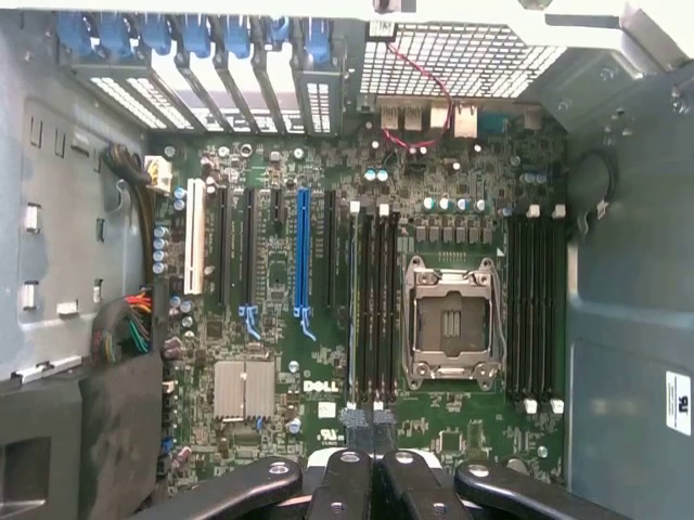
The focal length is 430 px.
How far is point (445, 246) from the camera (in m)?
0.334
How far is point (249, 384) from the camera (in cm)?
32.2
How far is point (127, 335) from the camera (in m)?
0.294
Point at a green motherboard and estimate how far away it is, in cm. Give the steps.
Position in the image: (271, 349)
Edge pixels: (171, 308), (509, 299)
Apparent size = √((509 - 171)² + (308 - 299)²) = 338 px
Actual size ≈ 26.1 cm
Depth = focal length × actual size / apparent size = 430 × 26.1 / 338 = 33.2 cm
